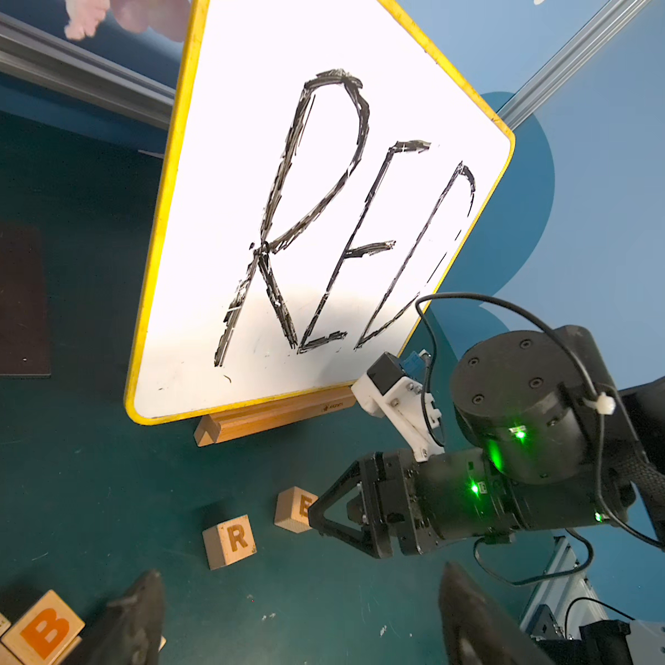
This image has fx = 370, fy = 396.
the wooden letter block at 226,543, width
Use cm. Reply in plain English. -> Roughly 3.8 cm.
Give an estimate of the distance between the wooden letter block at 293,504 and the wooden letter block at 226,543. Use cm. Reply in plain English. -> Best guess: 7.8 cm.
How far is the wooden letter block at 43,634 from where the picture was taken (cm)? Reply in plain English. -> Looks like 20.9 cm.
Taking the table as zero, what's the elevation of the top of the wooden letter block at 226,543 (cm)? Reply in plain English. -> It reaches 3.0 cm.
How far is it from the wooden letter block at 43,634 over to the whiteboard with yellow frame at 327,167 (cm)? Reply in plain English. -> Around 30.9 cm.
